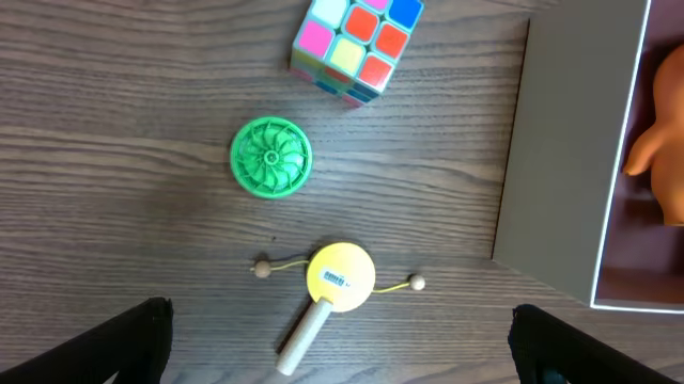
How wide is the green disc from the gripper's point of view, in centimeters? Approximately 5.2cm
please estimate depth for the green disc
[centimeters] Approximately 21.6cm
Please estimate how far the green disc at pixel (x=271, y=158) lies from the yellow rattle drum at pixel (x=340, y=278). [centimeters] Approximately 9.8cm
